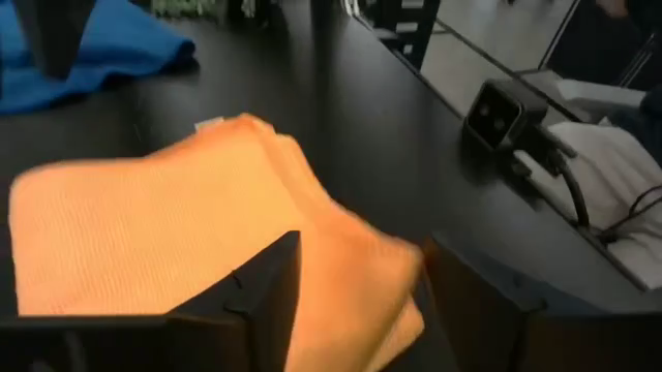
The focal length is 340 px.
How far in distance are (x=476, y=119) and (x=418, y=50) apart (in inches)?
18.73

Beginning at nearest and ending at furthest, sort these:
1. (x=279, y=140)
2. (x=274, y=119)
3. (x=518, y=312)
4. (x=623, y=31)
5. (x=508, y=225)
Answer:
(x=518, y=312) → (x=508, y=225) → (x=279, y=140) → (x=274, y=119) → (x=623, y=31)

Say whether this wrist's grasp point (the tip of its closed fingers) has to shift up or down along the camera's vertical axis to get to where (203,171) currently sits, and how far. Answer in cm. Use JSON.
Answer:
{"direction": "up", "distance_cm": 3.2}

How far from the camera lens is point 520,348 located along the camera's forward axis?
60 millimetres

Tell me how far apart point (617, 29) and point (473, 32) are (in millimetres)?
900

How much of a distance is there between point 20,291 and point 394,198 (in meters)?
0.217

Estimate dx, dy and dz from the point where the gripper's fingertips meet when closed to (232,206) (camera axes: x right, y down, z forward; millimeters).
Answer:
(-77, -8, 109)

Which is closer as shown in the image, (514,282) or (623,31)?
(514,282)

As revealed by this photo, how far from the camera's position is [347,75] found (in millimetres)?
361

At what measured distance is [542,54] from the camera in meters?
2.297

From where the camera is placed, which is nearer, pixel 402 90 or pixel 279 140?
pixel 279 140

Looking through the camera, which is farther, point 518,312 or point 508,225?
point 508,225

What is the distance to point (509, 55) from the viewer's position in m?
2.241

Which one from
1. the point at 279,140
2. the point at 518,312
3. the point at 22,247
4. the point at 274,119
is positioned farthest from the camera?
the point at 274,119

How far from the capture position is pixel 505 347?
6.5 cm

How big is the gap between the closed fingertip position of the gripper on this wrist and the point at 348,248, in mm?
84

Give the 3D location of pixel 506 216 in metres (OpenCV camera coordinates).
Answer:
(0.120, 0.019, 0.232)

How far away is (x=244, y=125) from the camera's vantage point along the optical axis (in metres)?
0.266

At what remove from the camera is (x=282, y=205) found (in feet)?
0.720

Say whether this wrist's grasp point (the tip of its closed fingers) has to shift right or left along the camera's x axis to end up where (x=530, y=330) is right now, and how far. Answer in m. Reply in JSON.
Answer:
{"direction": "right", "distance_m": 0.024}

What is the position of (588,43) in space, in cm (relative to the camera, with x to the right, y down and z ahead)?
(151.5, -86.9, 197.4)

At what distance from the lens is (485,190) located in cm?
24.8

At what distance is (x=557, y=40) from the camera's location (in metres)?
2.185

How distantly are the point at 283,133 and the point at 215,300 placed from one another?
229mm

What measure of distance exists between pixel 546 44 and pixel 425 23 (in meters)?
2.322

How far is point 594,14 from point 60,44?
2578 millimetres

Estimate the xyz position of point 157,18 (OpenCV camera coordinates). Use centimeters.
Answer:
(-23.2, -22.6, 43.7)
